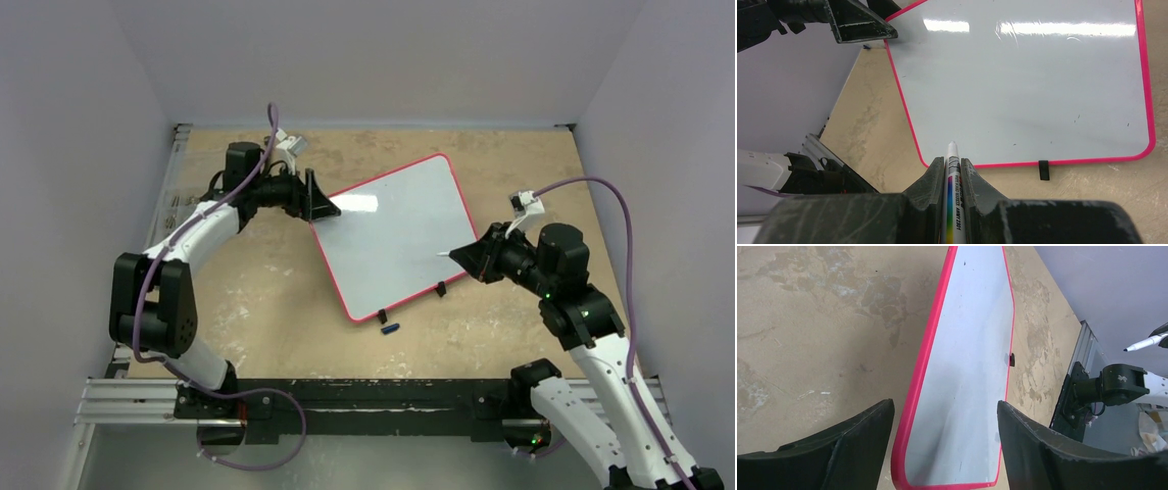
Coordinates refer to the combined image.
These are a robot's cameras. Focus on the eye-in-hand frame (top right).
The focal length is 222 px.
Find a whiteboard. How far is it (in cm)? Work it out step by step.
Position in the image: (1026, 86)
Opposite edges: (897, 83), (1150, 83)
Apparent size = 1150 - 897 = 253 px
Physical size ≈ 35.6 cm
Distance from the camera = focal length * physical size / apparent size = 222 * 35.6 / 253 = 31.2 cm
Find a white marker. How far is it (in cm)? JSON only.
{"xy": [953, 201], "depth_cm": 9.9}
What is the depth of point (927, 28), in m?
0.34
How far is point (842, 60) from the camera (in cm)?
76.6
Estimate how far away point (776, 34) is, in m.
0.61
